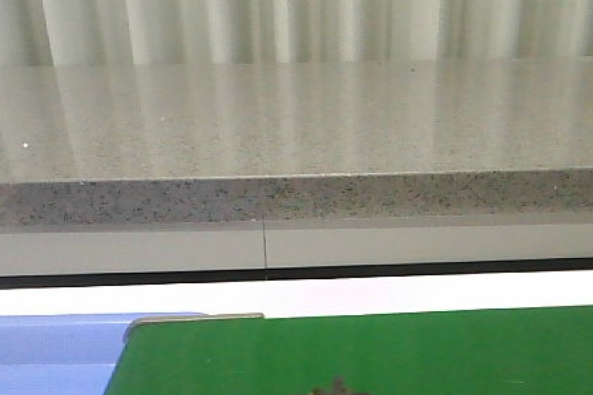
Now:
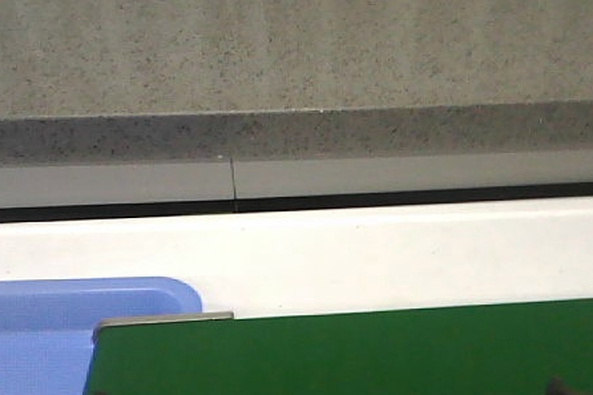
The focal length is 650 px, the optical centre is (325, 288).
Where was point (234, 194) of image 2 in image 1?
[265, 263]
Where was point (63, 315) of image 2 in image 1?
[93, 347]
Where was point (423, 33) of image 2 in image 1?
[441, 132]
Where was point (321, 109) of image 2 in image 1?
[349, 174]
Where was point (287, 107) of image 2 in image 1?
[318, 172]
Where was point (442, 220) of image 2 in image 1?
[467, 284]
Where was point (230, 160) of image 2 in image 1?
[263, 226]
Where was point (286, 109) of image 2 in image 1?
[317, 174]
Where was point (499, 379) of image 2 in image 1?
[536, 363]
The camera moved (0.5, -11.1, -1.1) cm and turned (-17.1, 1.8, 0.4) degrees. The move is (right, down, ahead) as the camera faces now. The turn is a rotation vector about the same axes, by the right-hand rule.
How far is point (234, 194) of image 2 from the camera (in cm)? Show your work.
Match in image 1: (265, 263)
Lens distortion: small
Corrected for the turn = (265, 263) rotated by (17.1, -1.8, -0.4) degrees = (239, 60)
Shift in y = 60 - 194 = -134 px
Pixels from centre = 60 - 288 = -228 px
Depth = (focal length * move down - pixels from centre * move ahead) / shift = (650 * (-11.1) - (-228) * (-1.1)) / (-134) = (-7215 - 250.8) / (-134) = -7465.8 / (-134) = 55.7 cm
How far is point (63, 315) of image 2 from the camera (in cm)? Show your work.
Match in image 1: (93, 347)
Lens distortion: small
Corrected for the turn = (93, 347) rotated by (17.1, -1.8, -0.4) degrees = (65, 152)
Shift in y = 152 - 315 = -163 px
Pixels from centre = 152 - 288 = -136 px
Depth = (focal length * move down - pixels from centre * move ahead) / shift = (650 * (-11.1) - (-136) * (-1.1)) / (-163) = (-7215 - 149.6) / (-163) = -7364.6 / (-163) = 45.2 cm
